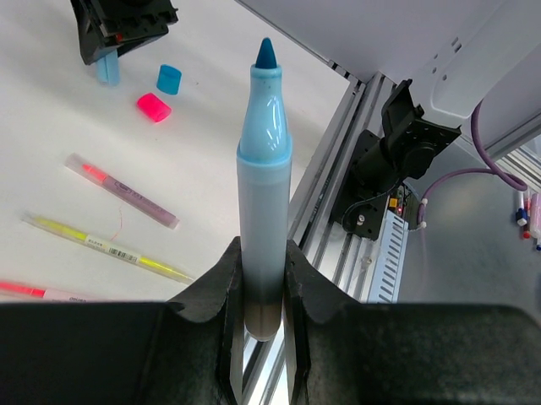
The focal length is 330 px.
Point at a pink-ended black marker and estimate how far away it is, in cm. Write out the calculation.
Position in the image: (76, 162)
Edge pixels: (67, 158), (176, 224)
Apparent span = √((176 − 67)² + (224 − 158)²) = 127 px
True span ≈ 12.3 cm
Distance from the camera = focal length × true span / apparent span = 330 × 12.3 / 127 = 32.0 cm
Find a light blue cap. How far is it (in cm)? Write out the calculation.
Position in the image: (170, 76)
Edge pixels: (166, 93), (171, 67)
Apparent span = √((171 − 166)² + (93 − 67)²) = 26 px
True span ≈ 3.1 cm
Distance from the camera = focal length × true span / apparent span = 330 × 3.1 / 26 = 39.3 cm
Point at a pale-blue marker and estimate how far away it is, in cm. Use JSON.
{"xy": [265, 145], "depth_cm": 7.8}
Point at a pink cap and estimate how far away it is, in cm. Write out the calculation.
Position in the image: (155, 109)
Edge pixels: (141, 97), (165, 117)
Apparent span = √((165 − 141)² + (117 − 97)²) = 31 px
True span ≈ 3.4 cm
Distance from the camera = focal length × true span / apparent span = 330 × 3.4 / 31 = 36.2 cm
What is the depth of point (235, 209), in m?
0.370
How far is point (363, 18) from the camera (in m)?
0.617
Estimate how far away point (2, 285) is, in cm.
24.7
